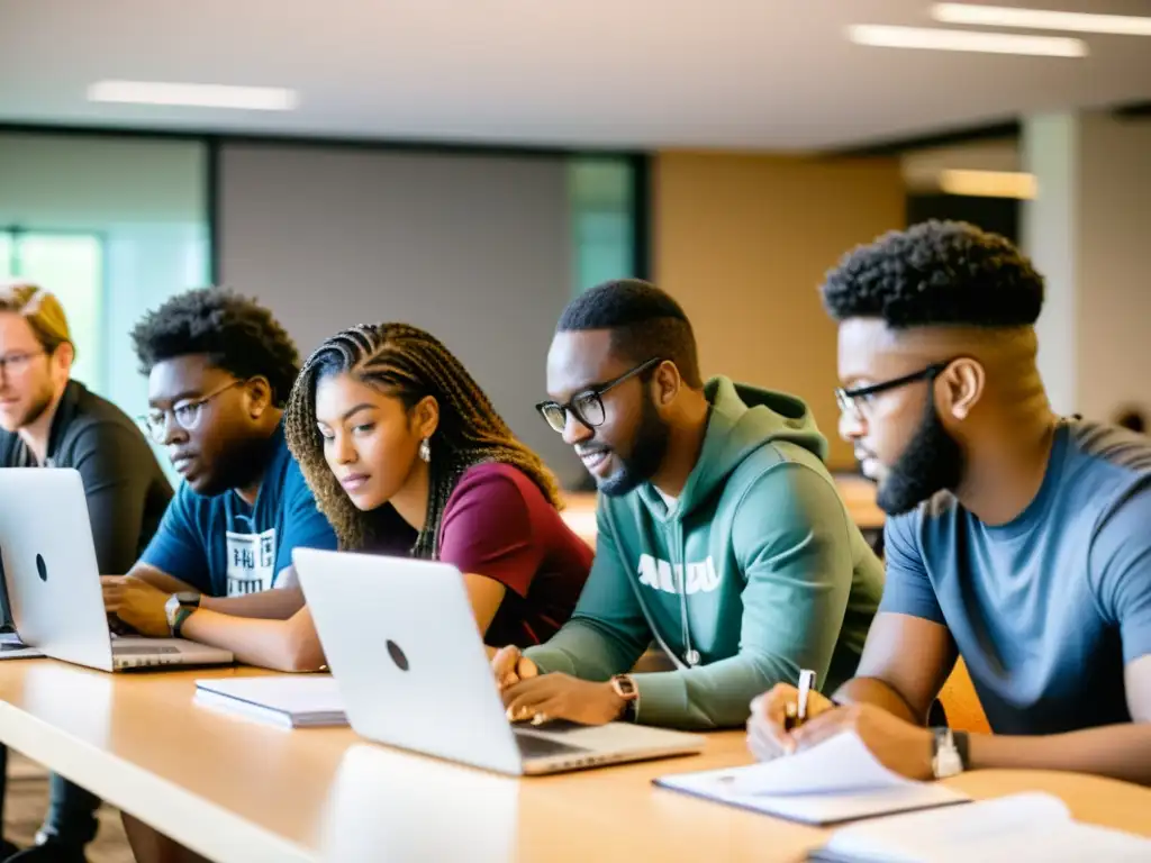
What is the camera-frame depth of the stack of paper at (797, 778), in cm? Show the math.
Opposite edges: (655, 780), (968, 800)
Physical size across the line of sight ≈ 24.4 cm
Size in the image = sqrt((968 - 655)^2 + (800 - 780)^2) = 314 px
Focal length ≈ 2310 px
Distance = focal length * physical size / size in the image = 2310 * 24.4 / 314 = 179.5 cm
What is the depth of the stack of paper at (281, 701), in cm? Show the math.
Opposite edges: (200, 701), (342, 701)
Physical size across the line of sight ≈ 14.1 cm
Size in the image = 342 - 200 = 142 px
Distance = focal length * physical size / size in the image = 2310 * 14.1 / 142 = 229.4 cm
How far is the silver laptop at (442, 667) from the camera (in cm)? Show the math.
Opposite edges: (320, 638), (700, 737)
Physical size across the line of sight ≈ 33.9 cm
Size in the image = sqrt((700 - 320)^2 + (737 - 638)^2) = 393 px
Distance = focal length * physical size / size in the image = 2310 * 33.9 / 393 = 199.3 cm
